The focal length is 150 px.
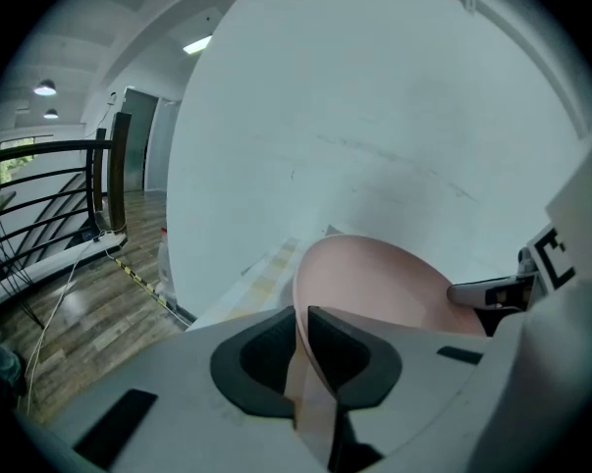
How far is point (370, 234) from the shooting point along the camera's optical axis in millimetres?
362

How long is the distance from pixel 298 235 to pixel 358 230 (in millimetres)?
163

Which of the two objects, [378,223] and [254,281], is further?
[378,223]

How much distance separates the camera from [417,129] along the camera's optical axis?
0.256 metres

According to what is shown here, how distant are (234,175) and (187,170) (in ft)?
0.748

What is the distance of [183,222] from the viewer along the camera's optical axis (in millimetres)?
521

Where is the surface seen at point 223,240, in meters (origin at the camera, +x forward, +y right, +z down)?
(0.487, -0.253, 0.015)

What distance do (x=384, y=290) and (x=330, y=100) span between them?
1.437 feet

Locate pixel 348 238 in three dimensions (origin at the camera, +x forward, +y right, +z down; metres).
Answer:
(0.194, 0.071, 0.003)

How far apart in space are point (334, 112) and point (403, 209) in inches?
11.91

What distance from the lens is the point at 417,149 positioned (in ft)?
0.896

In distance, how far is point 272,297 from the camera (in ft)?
0.653

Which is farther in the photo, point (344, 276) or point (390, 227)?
point (390, 227)

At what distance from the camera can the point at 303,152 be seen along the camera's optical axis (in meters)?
0.349

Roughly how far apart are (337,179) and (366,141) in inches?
4.74

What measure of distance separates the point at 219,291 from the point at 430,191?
80.3cm

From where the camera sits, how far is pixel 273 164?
376mm

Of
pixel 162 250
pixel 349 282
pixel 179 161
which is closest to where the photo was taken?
pixel 349 282

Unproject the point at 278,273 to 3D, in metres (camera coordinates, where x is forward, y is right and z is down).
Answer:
(0.255, -0.031, 0.065)

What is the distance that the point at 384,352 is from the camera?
4.9cm

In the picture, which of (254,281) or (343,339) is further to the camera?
(254,281)

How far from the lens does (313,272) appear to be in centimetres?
15.6

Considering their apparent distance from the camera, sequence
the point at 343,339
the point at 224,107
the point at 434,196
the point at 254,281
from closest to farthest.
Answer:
the point at 343,339, the point at 254,281, the point at 434,196, the point at 224,107
